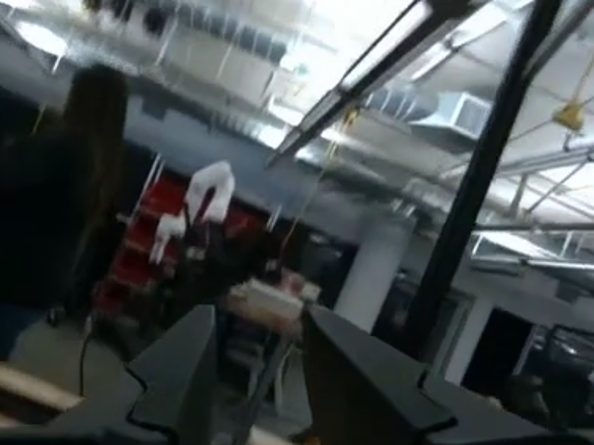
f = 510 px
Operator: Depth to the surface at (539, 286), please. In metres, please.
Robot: It's 4.621 metres away.
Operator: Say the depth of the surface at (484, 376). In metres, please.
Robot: Somewhere near 4.439 metres.
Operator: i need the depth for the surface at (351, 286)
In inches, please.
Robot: Maybe 177.4 inches.
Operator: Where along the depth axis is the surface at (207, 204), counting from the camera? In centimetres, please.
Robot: About 247.8 centimetres.
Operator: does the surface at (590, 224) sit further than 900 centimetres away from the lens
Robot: no
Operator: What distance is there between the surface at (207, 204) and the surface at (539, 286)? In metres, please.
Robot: Looks like 3.325 metres.
